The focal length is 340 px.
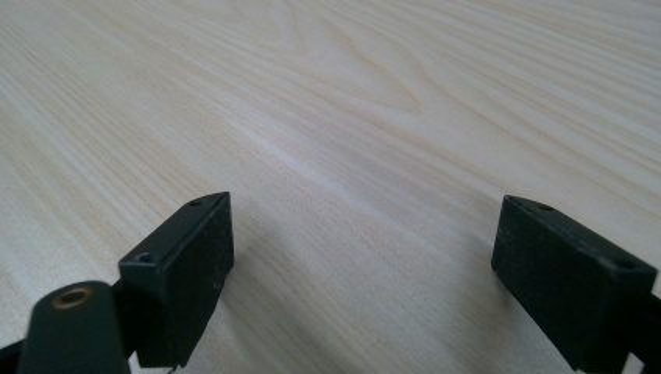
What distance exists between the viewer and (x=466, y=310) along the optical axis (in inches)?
3.75

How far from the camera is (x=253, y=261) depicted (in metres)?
0.103

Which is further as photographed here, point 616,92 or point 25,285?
point 616,92

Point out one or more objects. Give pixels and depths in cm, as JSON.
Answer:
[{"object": "table", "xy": [351, 117], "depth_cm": 13.0}]

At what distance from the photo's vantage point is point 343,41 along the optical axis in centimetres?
15.2

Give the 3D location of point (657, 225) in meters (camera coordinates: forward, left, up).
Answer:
(0.108, -0.105, -0.012)

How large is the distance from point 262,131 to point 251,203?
0.030 m

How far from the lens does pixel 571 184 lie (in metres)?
0.115

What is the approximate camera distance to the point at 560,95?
5.33 inches

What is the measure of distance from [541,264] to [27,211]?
0.494 ft

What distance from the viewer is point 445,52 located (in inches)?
5.81

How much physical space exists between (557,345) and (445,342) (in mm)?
29

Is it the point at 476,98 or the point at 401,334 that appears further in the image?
the point at 476,98

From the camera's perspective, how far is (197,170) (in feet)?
0.388

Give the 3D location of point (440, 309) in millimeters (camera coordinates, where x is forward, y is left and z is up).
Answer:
(95, -31, -35)

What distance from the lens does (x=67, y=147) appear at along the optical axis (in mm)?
123

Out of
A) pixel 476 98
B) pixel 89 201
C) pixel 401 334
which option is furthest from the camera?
pixel 476 98

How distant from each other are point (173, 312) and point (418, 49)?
0.454 ft
